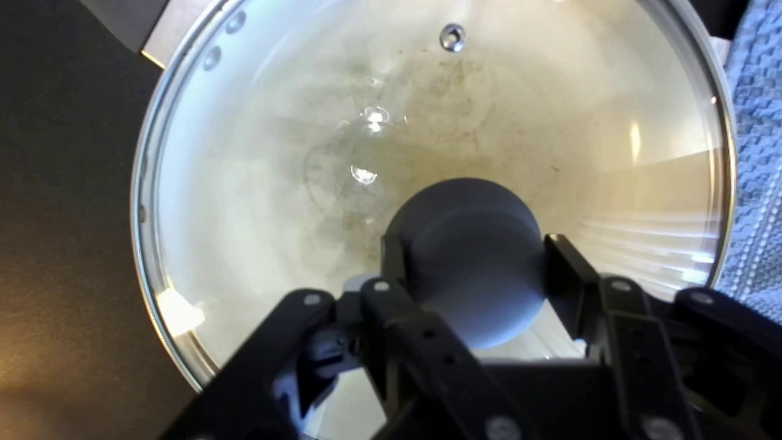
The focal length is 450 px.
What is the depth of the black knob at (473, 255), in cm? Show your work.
Physical size ≈ 6.1 cm
Endpoints: (408, 201), (538, 310)
Apparent size = √((538 − 408)² + (310 − 201)²) = 170 px
Depth = focal length × physical size ÷ apparent size = 450 × 6.1 ÷ 170 = 16.1 cm
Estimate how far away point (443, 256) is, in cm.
15.2
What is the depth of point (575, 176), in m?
0.269
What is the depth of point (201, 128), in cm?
21.4
